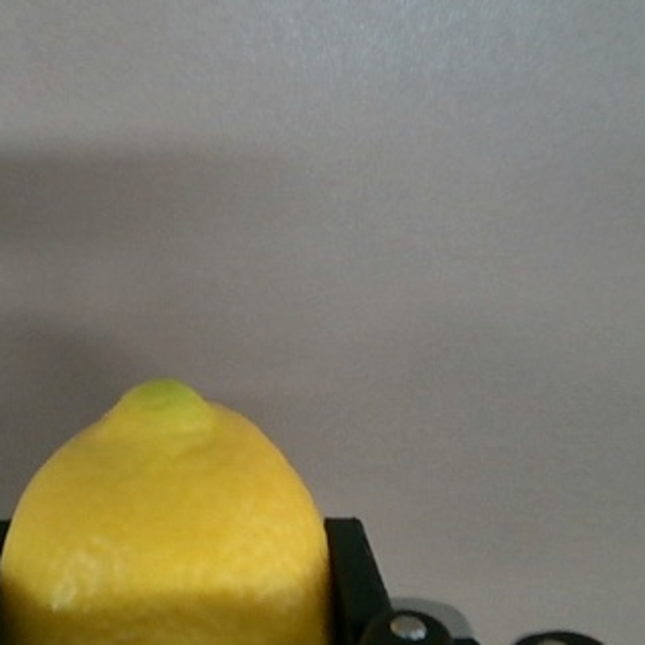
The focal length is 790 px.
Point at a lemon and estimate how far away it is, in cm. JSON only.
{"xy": [166, 573], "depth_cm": 12.5}
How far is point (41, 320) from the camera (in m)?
0.249
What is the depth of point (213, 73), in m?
0.233
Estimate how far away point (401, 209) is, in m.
0.243
